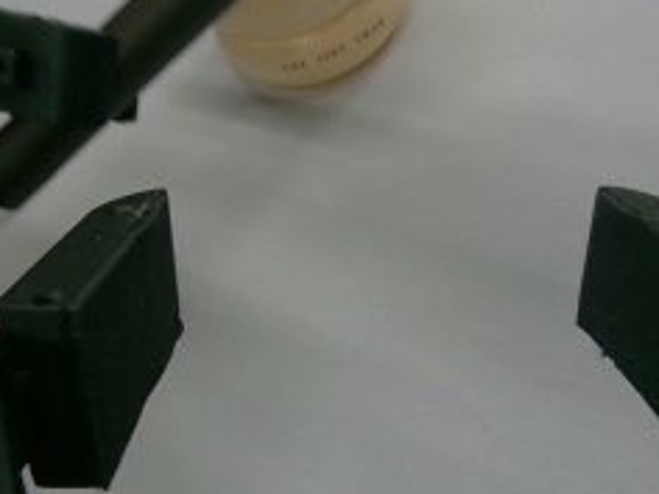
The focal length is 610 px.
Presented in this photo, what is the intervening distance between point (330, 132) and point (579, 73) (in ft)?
0.37

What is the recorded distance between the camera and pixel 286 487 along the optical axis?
8.15 inches

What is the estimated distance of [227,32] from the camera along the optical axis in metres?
0.28

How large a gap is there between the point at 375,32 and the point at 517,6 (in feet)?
0.23

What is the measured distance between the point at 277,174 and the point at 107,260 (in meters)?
0.21

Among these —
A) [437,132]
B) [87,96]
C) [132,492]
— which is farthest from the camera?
[437,132]

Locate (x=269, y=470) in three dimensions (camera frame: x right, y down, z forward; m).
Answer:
(-0.021, 0.078, 0.212)

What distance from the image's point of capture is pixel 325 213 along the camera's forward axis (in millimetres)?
263

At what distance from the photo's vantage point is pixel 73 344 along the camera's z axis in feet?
0.23

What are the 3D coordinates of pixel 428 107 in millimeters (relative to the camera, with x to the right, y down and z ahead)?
(45, -64, 275)

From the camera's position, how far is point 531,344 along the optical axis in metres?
0.20

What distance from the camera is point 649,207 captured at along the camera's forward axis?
0.09 meters

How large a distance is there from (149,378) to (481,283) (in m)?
0.16

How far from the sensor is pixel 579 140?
23.9 cm

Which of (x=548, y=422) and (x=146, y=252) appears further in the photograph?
(x=548, y=422)

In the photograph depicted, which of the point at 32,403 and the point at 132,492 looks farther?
the point at 132,492

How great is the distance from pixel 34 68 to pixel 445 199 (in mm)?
156

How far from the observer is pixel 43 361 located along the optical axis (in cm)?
7.0

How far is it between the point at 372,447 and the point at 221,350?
0.07 m

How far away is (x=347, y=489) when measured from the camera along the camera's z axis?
19.9cm

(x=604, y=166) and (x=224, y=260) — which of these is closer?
(x=604, y=166)

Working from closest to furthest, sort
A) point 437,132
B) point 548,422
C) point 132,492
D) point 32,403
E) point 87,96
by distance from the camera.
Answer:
point 32,403, point 87,96, point 548,422, point 132,492, point 437,132

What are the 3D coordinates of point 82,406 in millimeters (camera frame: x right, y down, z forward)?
(-29, 19, 72)
